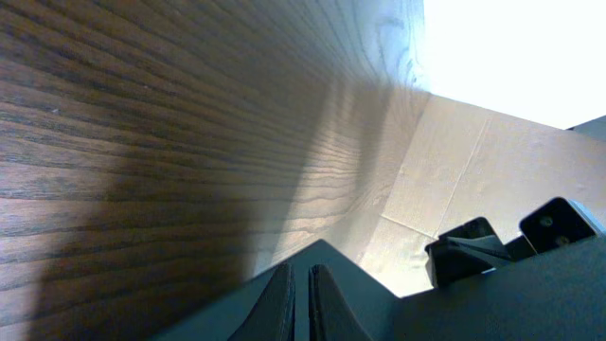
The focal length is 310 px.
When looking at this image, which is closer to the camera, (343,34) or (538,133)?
(343,34)

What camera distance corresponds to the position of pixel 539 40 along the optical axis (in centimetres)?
46.5

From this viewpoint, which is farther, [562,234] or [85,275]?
[562,234]

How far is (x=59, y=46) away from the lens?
0.281 ft

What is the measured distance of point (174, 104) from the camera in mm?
128

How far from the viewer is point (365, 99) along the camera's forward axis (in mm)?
369

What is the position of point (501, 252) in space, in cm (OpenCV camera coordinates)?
(15.6, 6.5, 24.3)

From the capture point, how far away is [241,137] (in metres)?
0.179

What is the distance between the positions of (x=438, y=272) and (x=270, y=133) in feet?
0.521

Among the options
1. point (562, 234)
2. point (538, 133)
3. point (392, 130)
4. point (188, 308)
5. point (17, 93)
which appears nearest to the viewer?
point (17, 93)

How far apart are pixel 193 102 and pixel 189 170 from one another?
1.35 inches

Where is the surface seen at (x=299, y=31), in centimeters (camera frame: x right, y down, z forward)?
(-0.4, -8.6, 18.9)

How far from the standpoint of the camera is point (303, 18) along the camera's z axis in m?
0.188

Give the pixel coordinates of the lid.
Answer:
(530, 298)

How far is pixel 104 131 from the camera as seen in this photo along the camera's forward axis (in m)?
0.106

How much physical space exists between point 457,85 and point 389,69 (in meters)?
0.479

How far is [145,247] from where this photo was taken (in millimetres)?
144

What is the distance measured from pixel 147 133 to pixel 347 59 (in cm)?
20.0
